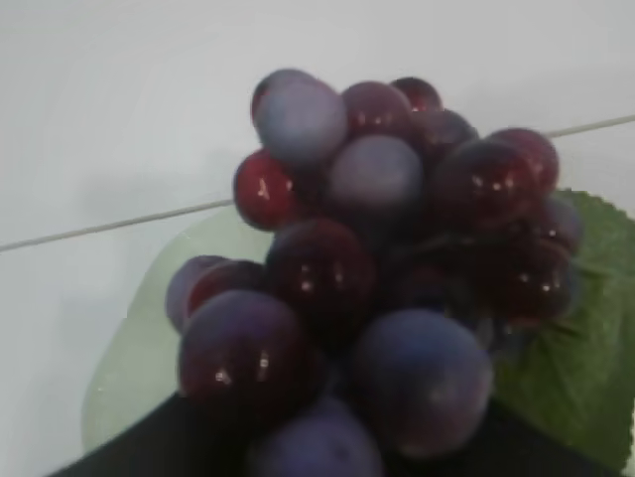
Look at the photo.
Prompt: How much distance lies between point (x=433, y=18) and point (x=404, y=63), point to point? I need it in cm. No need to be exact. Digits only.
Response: 5

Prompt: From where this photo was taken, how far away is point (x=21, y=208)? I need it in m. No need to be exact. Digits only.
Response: 0.33

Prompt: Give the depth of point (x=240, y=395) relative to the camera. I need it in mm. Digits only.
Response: 68

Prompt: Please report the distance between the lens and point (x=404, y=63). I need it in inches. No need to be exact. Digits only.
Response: 14

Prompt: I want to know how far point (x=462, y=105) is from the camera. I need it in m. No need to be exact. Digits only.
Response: 0.32

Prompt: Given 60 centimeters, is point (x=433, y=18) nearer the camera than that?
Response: Yes

